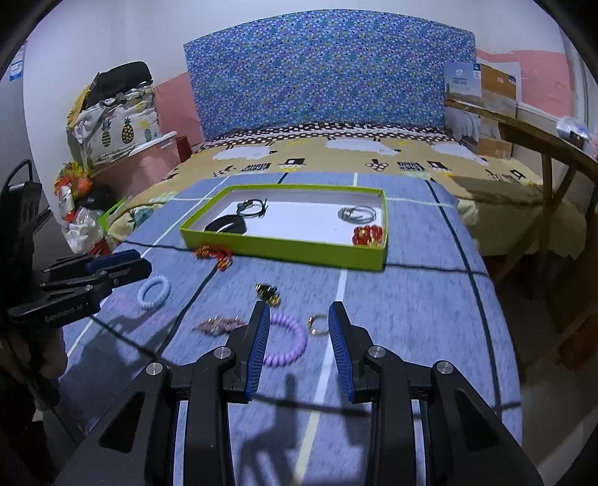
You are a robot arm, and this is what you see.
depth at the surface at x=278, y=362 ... 0.172 meters.
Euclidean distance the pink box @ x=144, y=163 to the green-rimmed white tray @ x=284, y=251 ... 1.088 meters.
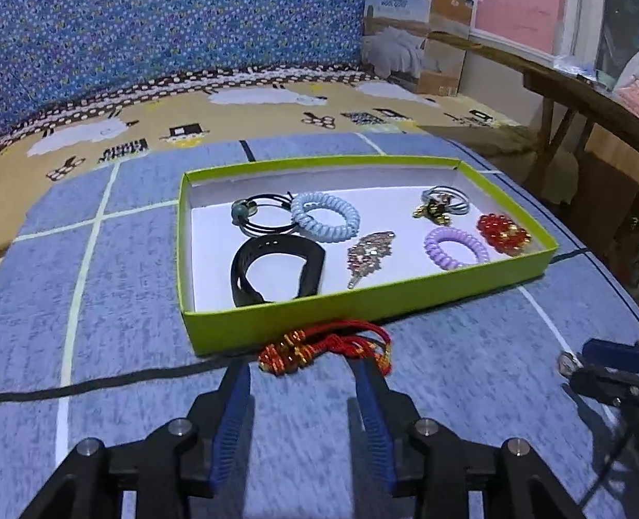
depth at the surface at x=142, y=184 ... 0.280 meters.
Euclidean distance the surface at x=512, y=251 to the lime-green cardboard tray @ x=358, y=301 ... 0.171 meters.
